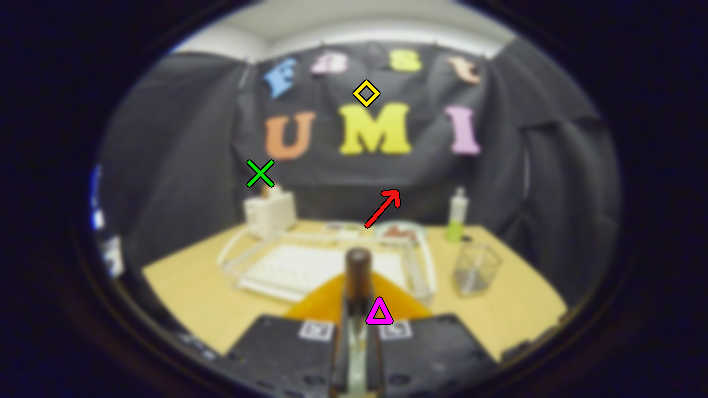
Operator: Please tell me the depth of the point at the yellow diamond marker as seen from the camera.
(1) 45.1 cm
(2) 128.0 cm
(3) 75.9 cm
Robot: 3
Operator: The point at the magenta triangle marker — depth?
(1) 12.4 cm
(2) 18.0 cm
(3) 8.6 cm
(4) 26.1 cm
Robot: 3
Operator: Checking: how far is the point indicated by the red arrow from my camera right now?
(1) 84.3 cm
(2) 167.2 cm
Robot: 1
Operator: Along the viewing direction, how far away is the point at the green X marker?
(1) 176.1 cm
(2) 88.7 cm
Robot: 2
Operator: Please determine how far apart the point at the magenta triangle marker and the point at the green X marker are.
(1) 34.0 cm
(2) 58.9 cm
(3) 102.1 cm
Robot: 3
